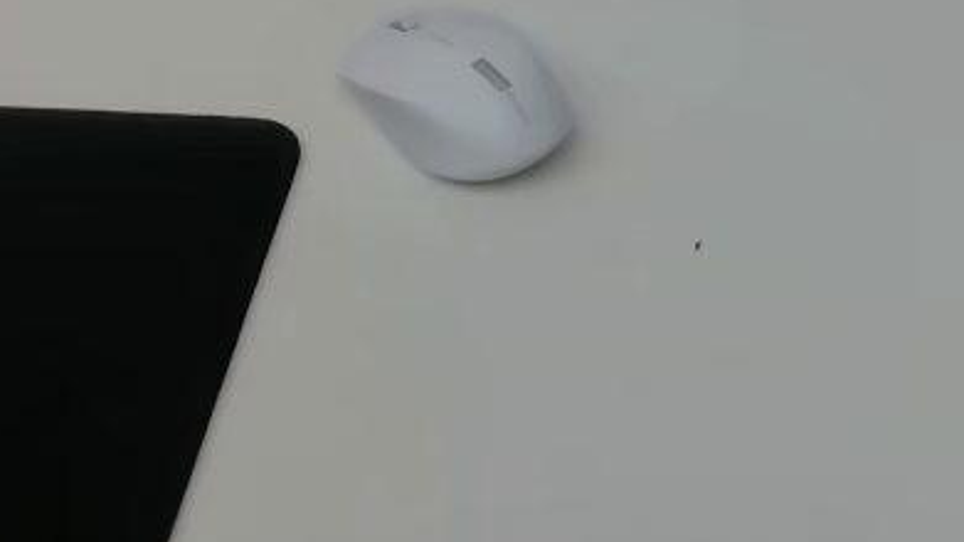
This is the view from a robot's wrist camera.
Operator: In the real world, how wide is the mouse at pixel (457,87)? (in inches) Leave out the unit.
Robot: 2.3
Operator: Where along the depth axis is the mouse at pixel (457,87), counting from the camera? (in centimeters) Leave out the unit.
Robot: 51.0
